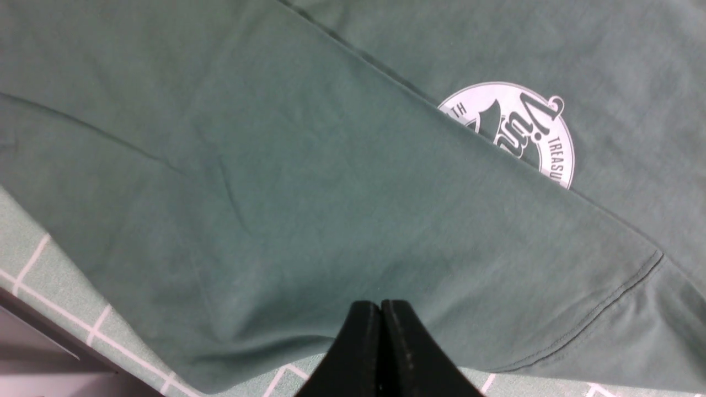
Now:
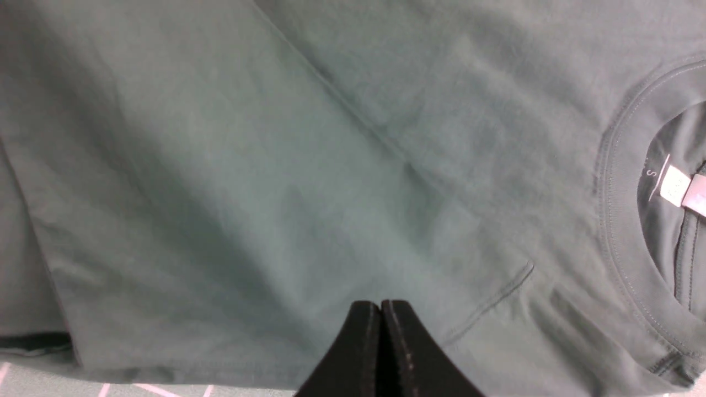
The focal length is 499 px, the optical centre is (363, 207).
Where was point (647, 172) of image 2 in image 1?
out of view
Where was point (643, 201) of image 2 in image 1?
out of view
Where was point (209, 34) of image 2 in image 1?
out of view
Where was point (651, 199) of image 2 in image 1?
out of view
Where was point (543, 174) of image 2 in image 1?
out of view
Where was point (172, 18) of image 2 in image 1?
out of view
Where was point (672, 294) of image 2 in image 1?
out of view
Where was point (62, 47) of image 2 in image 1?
out of view
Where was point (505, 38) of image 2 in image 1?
out of view
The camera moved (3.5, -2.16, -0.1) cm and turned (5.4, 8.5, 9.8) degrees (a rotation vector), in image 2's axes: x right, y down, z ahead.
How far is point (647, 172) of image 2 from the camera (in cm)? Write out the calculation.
Match in image 1: out of view, so can't triangulate
Depth ~ 29.4 cm
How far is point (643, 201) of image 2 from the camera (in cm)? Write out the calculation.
Match in image 1: out of view, so can't triangulate
Depth ~ 29.3 cm
